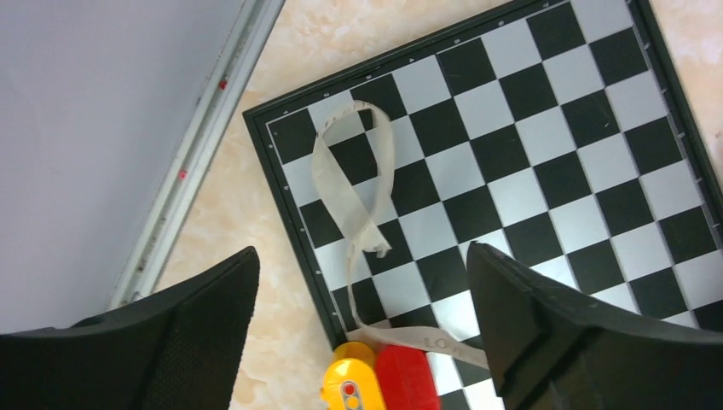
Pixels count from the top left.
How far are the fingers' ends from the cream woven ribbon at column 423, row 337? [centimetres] 15.8
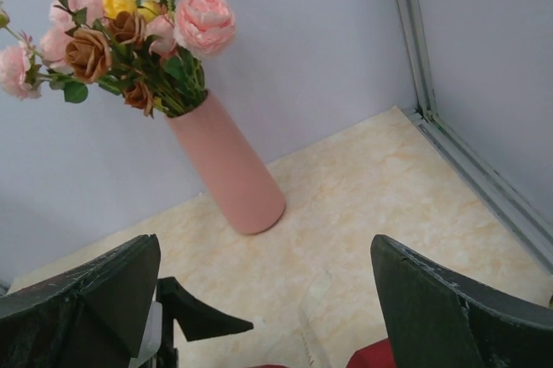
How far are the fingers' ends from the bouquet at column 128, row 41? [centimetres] 37.5
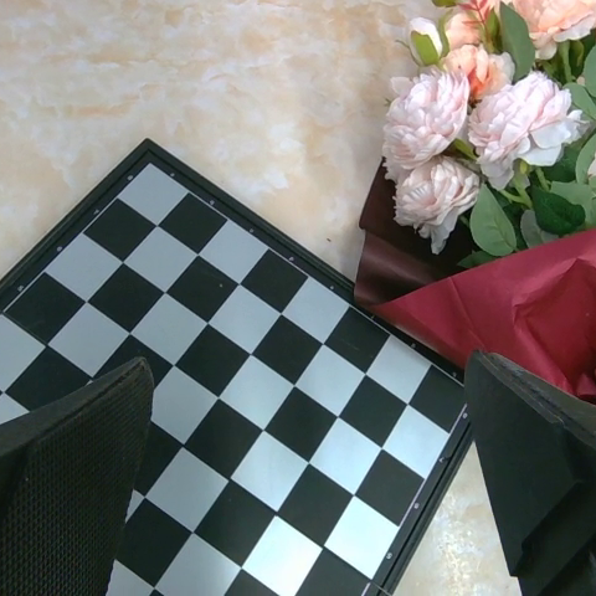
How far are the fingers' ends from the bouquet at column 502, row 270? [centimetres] 20.8
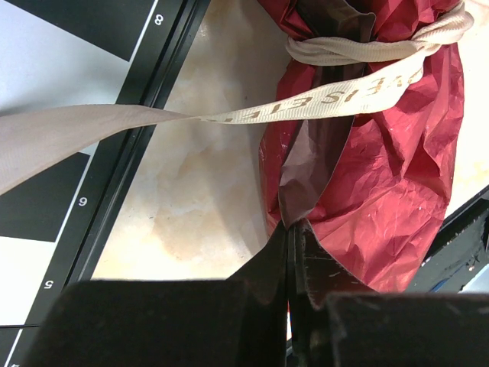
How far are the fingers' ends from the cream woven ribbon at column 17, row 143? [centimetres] 10.3
